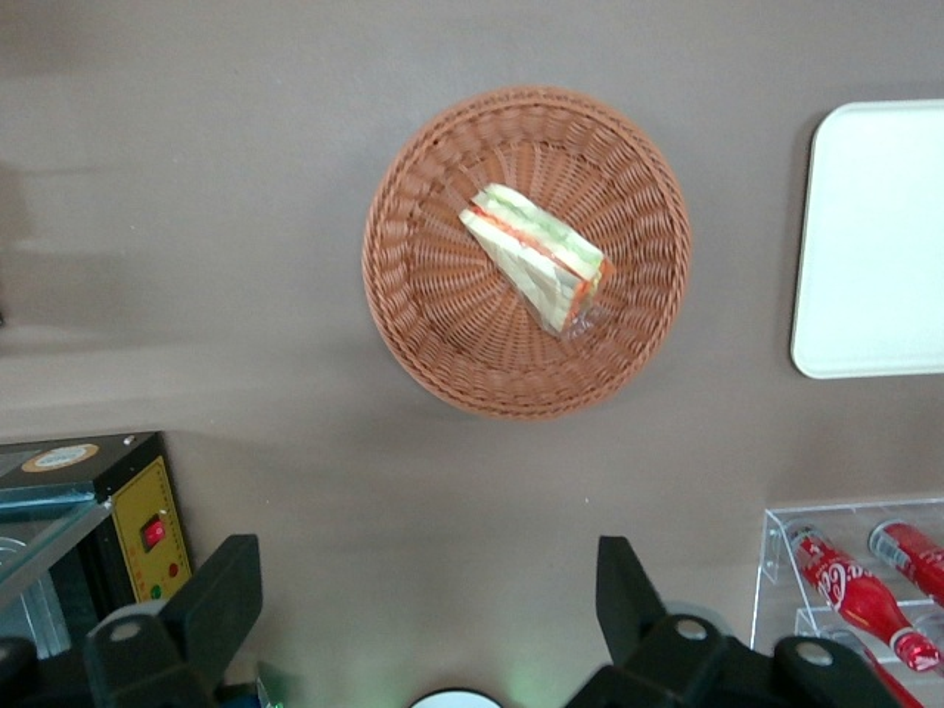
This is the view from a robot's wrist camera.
Input: How far forward until the jaws are level with the sandwich at x=534, y=254?
a: 170 millimetres
b: 317 millimetres
Output: b
Input: left or right of the jaws: the sandwich at x=534, y=254
a: left
b: right
Output: b
Input: Quick one: in the hand's frame, is the sandwich at x=534, y=254 up or down from the tool line, and how far?
a: down 88 millimetres
b: up 88 millimetres
Output: b
